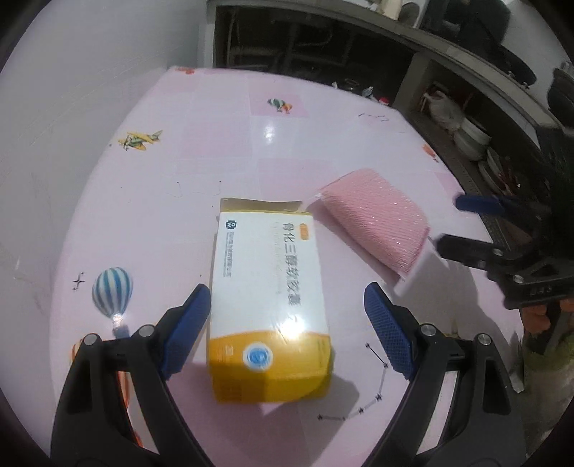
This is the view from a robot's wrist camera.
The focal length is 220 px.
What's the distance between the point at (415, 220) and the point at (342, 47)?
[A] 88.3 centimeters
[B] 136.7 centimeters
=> B
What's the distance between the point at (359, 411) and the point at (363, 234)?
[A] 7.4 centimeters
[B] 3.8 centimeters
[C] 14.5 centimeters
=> C
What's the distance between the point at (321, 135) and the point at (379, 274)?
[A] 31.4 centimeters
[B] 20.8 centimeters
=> B
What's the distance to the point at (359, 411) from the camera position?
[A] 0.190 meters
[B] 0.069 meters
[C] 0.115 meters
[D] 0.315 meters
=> C
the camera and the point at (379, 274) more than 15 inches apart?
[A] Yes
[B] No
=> B
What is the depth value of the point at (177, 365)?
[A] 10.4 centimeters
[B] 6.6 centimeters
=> B
